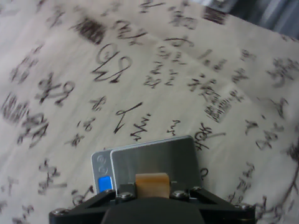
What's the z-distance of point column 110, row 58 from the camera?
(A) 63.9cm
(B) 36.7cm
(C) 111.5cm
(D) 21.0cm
B

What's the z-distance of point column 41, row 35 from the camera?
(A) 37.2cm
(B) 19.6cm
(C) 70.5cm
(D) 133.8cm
A

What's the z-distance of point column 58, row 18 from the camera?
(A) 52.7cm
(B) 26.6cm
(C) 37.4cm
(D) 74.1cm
C

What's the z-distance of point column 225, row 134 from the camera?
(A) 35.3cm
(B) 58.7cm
A

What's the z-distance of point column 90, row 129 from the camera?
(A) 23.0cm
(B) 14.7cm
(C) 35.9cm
C

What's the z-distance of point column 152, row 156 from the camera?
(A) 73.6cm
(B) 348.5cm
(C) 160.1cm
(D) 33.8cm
D

